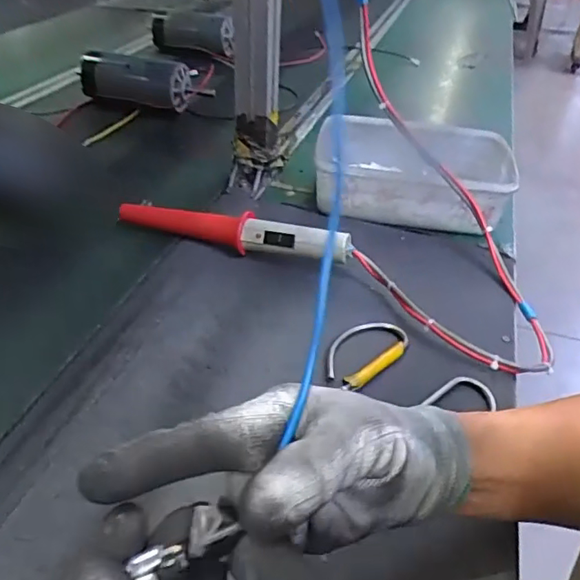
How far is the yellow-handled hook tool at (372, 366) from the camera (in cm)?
45.7
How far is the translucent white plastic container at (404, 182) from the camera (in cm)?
65.3
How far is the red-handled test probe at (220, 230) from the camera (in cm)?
56.0
